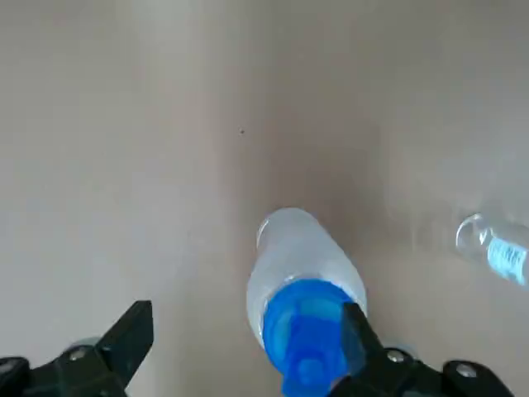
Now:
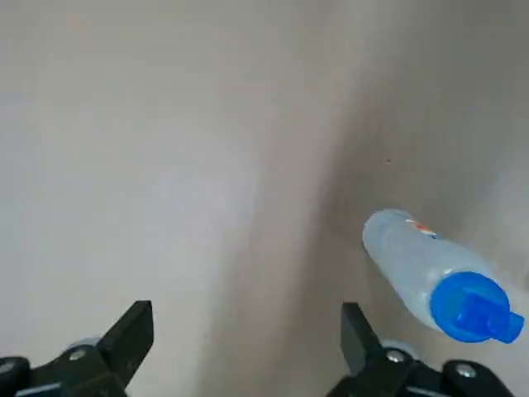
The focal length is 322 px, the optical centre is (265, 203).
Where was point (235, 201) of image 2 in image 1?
[93, 242]
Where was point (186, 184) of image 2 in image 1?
[31, 243]
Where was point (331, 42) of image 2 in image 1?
[121, 28]
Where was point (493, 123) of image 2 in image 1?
[336, 48]
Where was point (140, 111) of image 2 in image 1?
out of view
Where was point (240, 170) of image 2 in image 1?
[84, 205]
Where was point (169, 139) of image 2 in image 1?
out of view
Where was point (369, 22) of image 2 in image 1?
out of view
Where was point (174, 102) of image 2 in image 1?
out of view
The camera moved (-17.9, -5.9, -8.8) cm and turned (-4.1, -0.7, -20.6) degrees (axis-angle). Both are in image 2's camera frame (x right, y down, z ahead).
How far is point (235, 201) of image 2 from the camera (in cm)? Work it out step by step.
Same point in image 1: (93, 242)
Lens distortion: small
Without the rotation = (93, 242) rotated by (4.1, 0.7, 20.6) degrees = (99, 157)
Parallax in x = 99 - 235 = -136 px
Pixels from centre = 99 - 265 = -166 px
Depth = (focal length × move right - pixels from centre × move ahead) / parallax = (322 × (-17.9) - (-166) × (-8.8)) / (-136) = (-5763.8 - 1460.8) / (-136) = -7224.6 / (-136) = 53.1 cm
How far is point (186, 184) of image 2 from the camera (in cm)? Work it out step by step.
Same point in image 1: (31, 243)
Lens distortion: small
Without the rotation = (31, 243) rotated by (4.1, 0.7, 20.6) degrees = (41, 137)
Parallax in x = 41 - 186 = -145 px
Pixels from centre = 41 - 265 = -224 px
Depth = (focal length × move right - pixels from centre × move ahead) / parallax = (322 × (-17.9) - (-224) × (-8.8)) / (-145) = (-5763.8 - 1971.2) / (-145) = -7735 / (-145) = 53.3 cm
